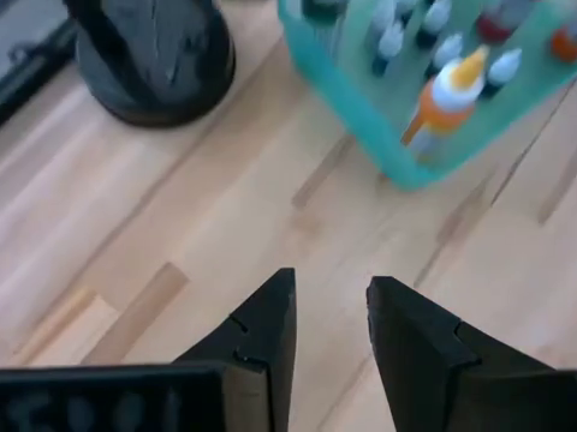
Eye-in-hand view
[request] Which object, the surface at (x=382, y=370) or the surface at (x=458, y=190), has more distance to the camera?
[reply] the surface at (x=458, y=190)
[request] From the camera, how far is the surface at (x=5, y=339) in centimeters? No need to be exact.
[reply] roughly 29 centimetres
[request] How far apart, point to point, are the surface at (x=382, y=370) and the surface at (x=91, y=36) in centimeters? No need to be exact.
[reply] roughly 32 centimetres
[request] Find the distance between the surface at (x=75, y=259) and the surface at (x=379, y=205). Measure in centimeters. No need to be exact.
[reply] roughly 24 centimetres
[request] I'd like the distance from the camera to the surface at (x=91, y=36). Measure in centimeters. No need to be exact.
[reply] roughly 30 centimetres
